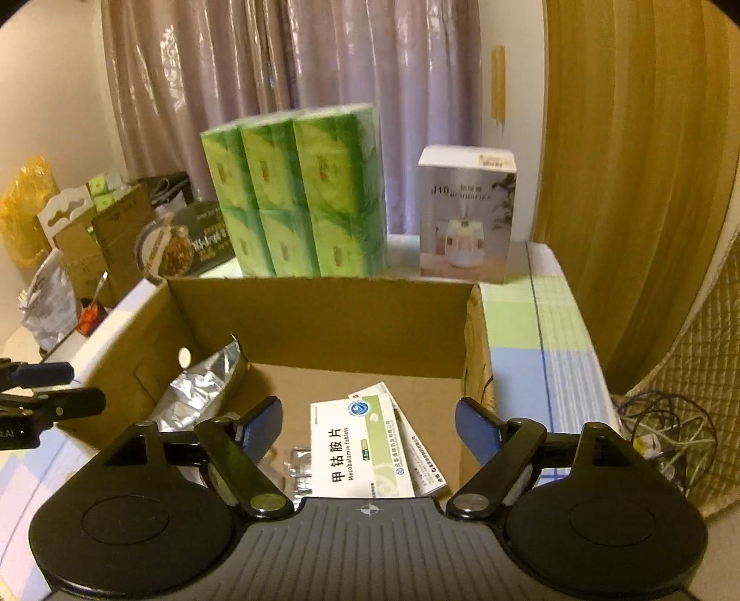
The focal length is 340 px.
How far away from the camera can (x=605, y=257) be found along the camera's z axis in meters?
0.58

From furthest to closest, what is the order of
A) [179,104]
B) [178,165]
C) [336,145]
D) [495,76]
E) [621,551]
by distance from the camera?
[178,165] → [179,104] → [495,76] → [336,145] → [621,551]

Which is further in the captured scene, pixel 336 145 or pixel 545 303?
pixel 545 303

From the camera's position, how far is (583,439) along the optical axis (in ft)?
0.24

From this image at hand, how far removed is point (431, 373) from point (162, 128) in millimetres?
1839

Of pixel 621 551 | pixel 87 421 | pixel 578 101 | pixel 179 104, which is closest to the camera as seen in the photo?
pixel 621 551

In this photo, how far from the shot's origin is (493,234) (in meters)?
0.46

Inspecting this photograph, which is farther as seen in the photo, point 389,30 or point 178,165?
point 178,165

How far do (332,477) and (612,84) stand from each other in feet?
2.27

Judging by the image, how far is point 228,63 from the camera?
1108mm

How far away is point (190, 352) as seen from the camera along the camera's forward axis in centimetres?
39.1

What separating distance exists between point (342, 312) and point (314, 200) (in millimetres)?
185

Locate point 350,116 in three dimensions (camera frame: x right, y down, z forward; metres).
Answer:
(-0.021, -0.229, 0.345)

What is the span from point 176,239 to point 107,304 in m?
0.79

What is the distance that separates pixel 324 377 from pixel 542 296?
0.34 meters

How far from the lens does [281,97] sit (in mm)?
1154

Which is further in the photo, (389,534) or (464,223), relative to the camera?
(464,223)

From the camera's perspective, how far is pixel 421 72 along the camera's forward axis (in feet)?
3.50

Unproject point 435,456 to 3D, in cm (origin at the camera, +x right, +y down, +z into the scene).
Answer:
(6.2, 13.0, 30.3)

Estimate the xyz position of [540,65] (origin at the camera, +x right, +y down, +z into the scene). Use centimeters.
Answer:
(29.2, -42.9, 41.5)

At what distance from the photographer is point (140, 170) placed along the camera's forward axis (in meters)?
1.51

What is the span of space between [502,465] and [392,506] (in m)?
0.03

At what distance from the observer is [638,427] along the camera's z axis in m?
0.52
